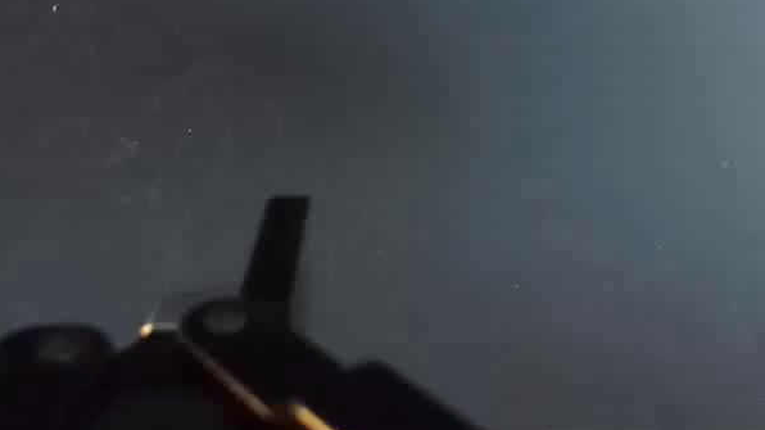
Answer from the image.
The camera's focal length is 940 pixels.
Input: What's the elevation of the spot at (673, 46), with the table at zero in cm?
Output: Roughly 0.0 cm.
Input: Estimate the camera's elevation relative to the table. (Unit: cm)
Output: Roughly 42.7 cm.
